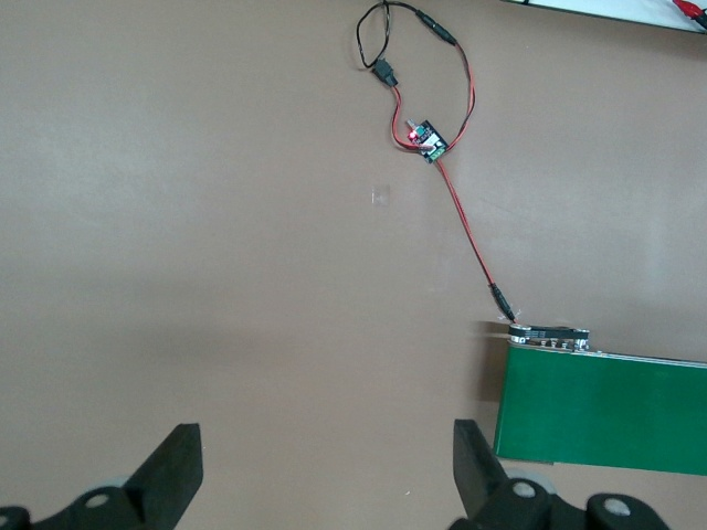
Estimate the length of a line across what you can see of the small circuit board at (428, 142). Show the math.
Real size ≈ 6.4 cm
Edge pixels: (411, 120), (440, 156)
Size in the image = √((440 − 411)² + (156 − 120)²) = 46 px
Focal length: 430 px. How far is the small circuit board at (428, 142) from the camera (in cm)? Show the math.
Distance = focal length × real size ÷ size in the image = 430 × 6.4 ÷ 46 = 59.8 cm
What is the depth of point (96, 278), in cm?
58.2
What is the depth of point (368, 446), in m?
0.624
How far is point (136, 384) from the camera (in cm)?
59.8
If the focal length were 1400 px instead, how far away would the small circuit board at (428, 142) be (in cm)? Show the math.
Distance = focal length × real size ÷ size in the image = 1400 × 6.4 ÷ 46 = 194.8 cm
